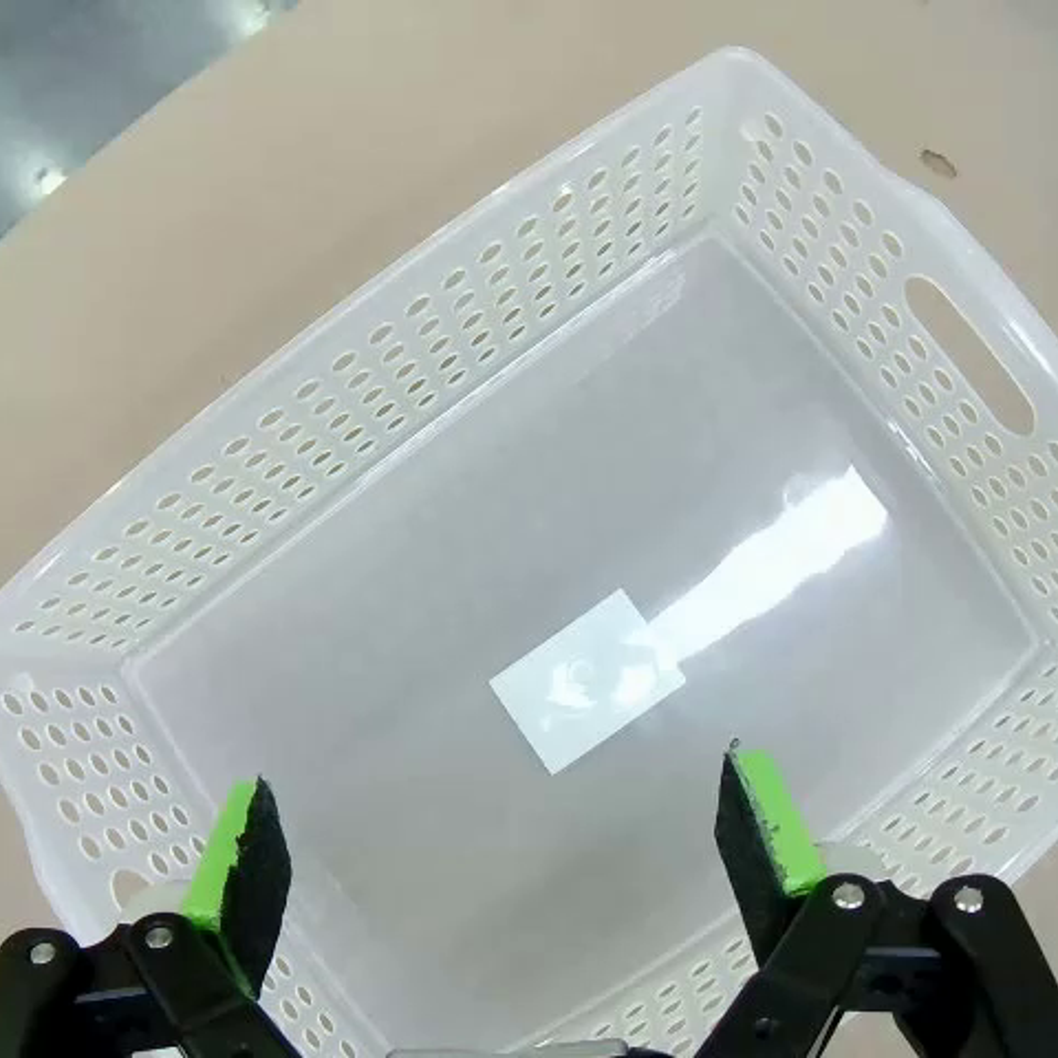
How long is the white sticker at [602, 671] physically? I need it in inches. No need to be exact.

2 in

